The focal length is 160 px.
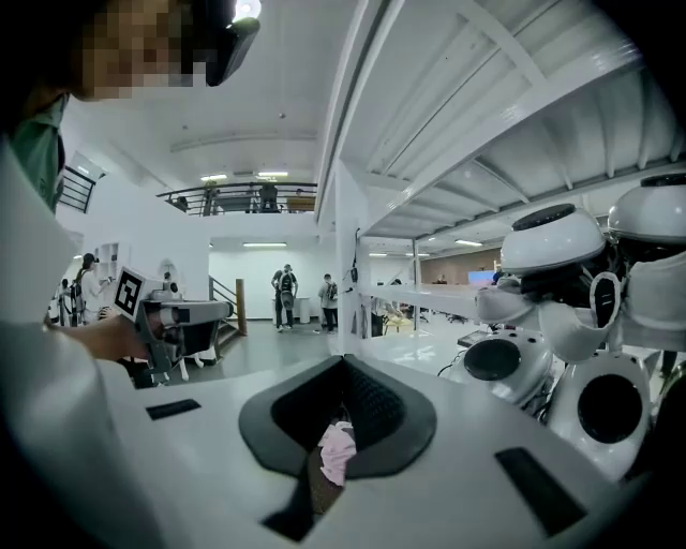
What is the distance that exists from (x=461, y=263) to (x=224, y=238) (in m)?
7.801

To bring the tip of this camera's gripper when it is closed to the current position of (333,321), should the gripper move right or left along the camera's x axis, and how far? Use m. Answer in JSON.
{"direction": "left", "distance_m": 0.317}

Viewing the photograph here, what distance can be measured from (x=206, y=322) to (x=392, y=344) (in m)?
1.139

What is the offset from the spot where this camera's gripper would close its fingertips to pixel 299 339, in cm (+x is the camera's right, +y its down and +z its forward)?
(-94.9, 124.0, 306.8)

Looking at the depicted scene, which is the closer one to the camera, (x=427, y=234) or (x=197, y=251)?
(x=427, y=234)

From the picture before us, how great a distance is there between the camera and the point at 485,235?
3.722 metres

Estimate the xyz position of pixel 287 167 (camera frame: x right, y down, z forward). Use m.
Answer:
(-2.298, -4.339, 5.525)

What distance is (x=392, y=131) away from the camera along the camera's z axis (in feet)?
3.885

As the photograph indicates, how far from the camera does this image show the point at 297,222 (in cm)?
366.1

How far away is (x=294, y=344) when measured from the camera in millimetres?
2867

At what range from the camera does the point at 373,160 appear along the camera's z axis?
1632mm

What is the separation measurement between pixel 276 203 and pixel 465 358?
4364 millimetres

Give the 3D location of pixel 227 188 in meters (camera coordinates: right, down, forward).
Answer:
(-3.081, -2.325, 3.374)

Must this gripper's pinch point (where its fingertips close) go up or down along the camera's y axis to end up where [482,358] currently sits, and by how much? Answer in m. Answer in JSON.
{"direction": "down", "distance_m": 0.203}

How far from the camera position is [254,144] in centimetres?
406.8

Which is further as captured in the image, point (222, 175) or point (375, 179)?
point (222, 175)

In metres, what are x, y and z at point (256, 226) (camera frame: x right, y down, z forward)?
(-2.081, -1.177, 3.427)

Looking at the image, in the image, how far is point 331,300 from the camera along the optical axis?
4.217 m

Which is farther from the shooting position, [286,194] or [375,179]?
[286,194]

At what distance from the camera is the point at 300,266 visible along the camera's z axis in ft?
15.434

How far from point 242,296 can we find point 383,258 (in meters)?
5.019

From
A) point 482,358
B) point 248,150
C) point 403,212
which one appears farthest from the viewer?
point 248,150

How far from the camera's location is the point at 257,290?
4354mm

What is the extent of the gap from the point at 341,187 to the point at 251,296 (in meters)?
4.261

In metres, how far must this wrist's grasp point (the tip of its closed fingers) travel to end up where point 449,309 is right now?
0.428

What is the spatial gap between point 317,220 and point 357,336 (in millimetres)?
3100

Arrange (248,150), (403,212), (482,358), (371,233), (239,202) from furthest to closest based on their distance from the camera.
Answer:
(248,150)
(239,202)
(371,233)
(403,212)
(482,358)
